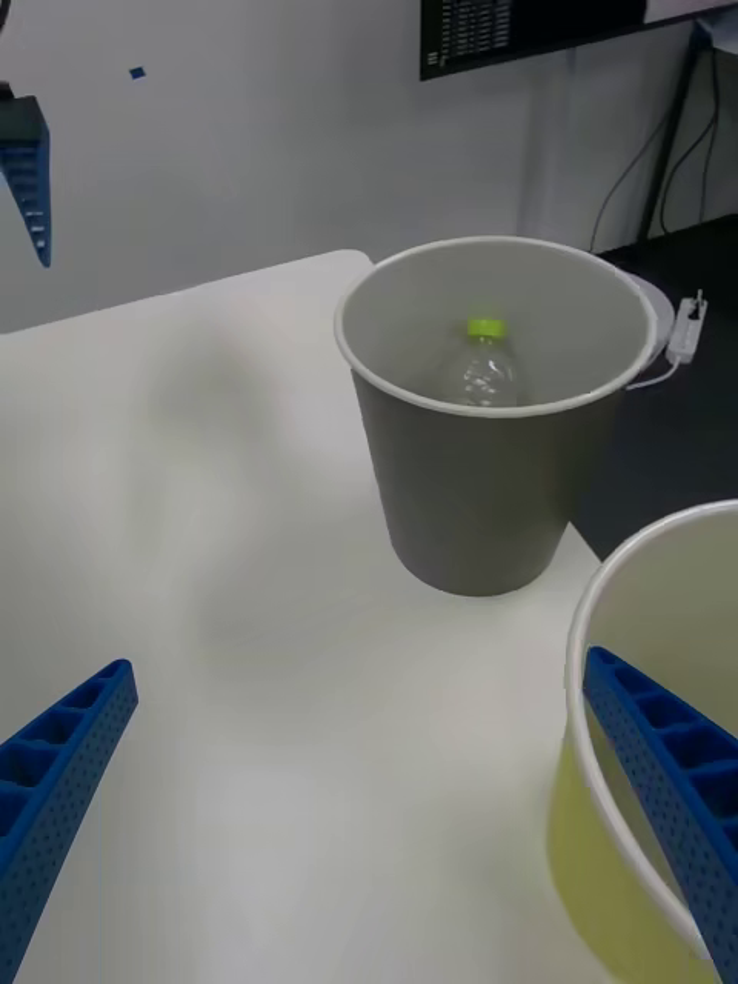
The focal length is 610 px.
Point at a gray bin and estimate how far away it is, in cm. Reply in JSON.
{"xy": [460, 500], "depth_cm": 40.8}
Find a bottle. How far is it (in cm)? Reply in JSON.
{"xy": [485, 366], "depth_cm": 48.3}
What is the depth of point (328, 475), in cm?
63.2
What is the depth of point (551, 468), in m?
0.379
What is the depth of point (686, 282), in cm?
215.0
